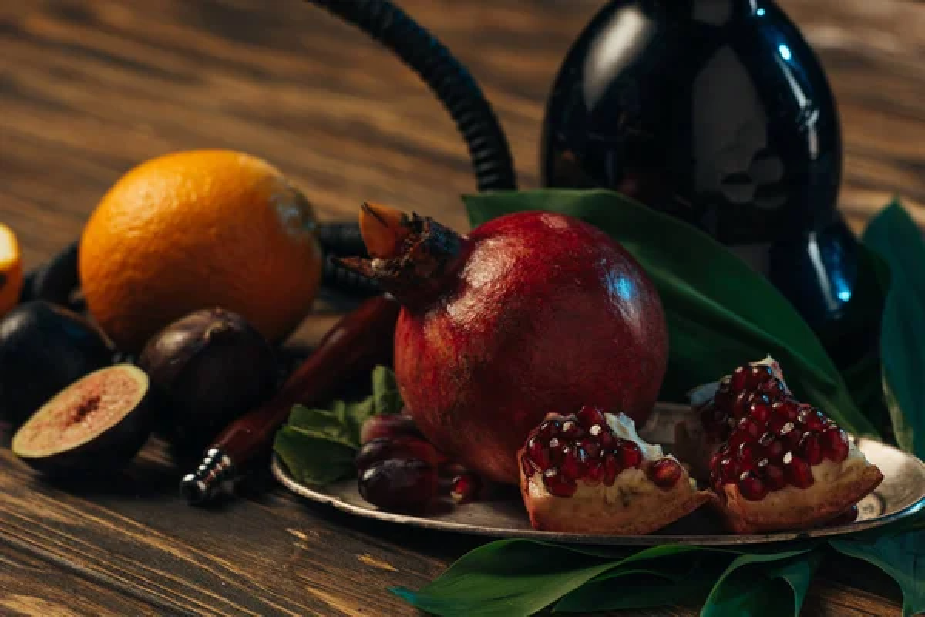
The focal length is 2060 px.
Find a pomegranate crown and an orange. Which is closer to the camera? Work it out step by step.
Pomegranate crown: at (407, 253), depth: about 64.9 cm
Orange: at (199, 246), depth: about 75.2 cm
Comparison: 64.9 < 75.2
Closer: pomegranate crown
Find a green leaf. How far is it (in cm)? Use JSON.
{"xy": [699, 298], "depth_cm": 71.9}
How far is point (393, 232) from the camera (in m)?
0.65
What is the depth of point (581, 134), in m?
0.76
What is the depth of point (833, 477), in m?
0.61
